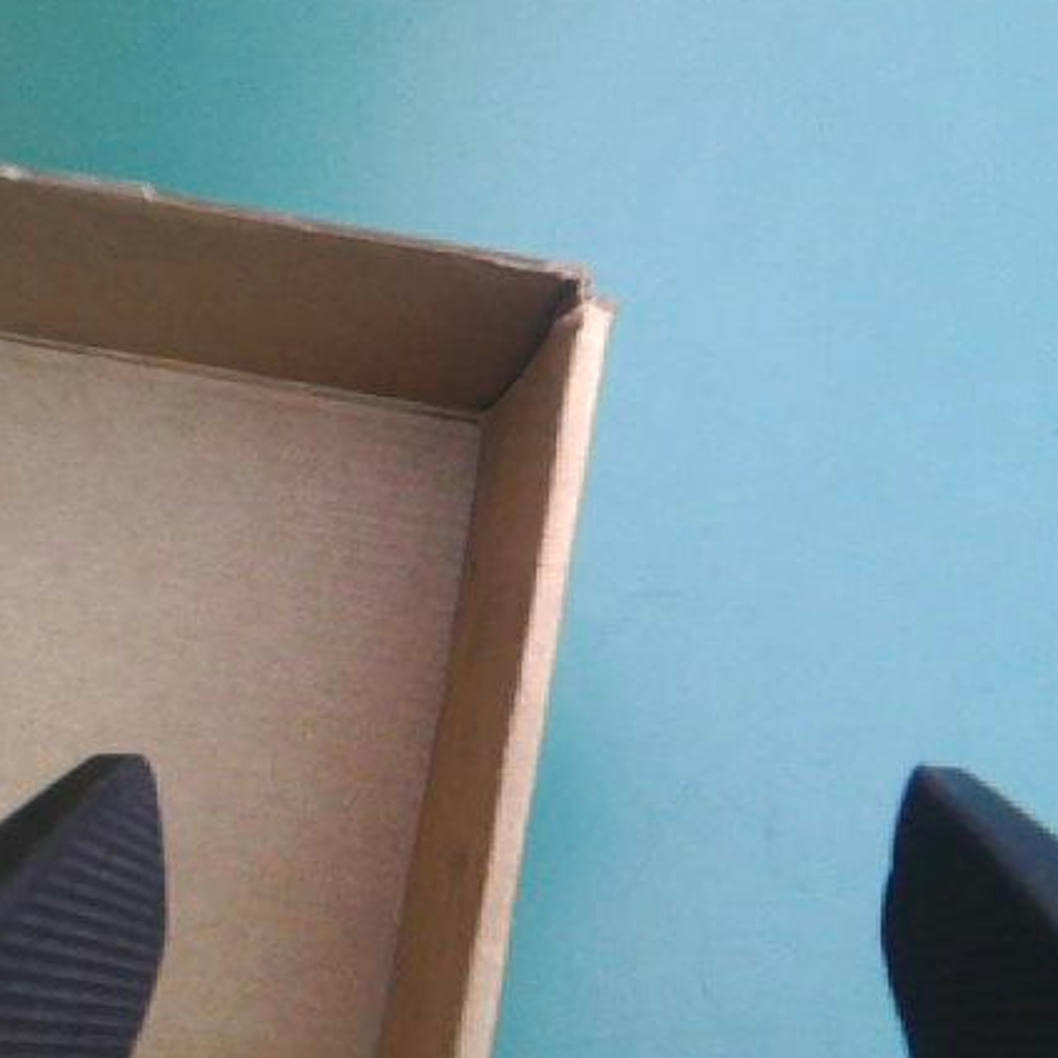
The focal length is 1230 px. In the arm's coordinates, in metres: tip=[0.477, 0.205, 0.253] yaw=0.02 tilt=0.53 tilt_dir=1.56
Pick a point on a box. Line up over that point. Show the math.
Box: pixel (98, 467)
Where the gripper would land: (503, 782)
Error right in the image ≈ -0.085 m
Error up in the image ≈ 0.063 m
Image right, in the arm's axes = (cos(yaw), sin(yaw)) = (cos(0.02), sin(0.02)) = (1.000, 0.020)
Image up, in the arm's axes = (-sin(yaw), cos(yaw)) = (-0.020, 1.000)
Move = error right · image right + error up · image up = -0.085 · (1.000, 0.020) + 0.063 · (-0.020, 1.000) = (-0.086, 0.061) m
Goal = tip + move = (0.477, 0.205) + (-0.086, 0.061) = (0.391, 0.266) m
Length of the move = √((-0.086)² + 0.061²) = 0.105 m
Lined up before the move (within 0.02 m)? 0.105 ≥ 0.02, so no
